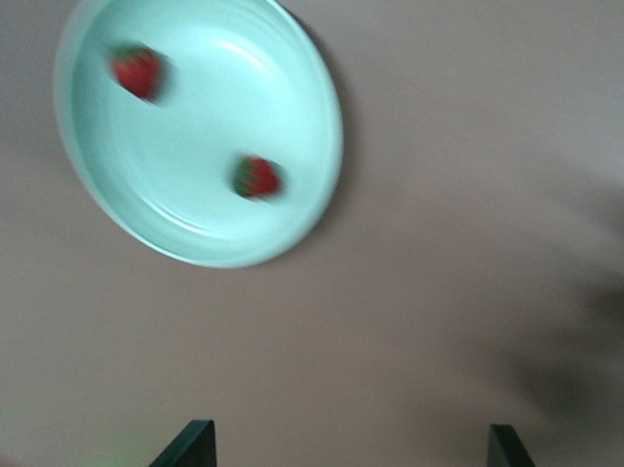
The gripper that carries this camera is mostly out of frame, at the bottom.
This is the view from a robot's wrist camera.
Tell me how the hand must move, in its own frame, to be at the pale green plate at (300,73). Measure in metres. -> 0.045 to the left, then 0.185 up, then 0.164 forward
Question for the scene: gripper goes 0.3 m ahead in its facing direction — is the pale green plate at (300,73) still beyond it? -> No
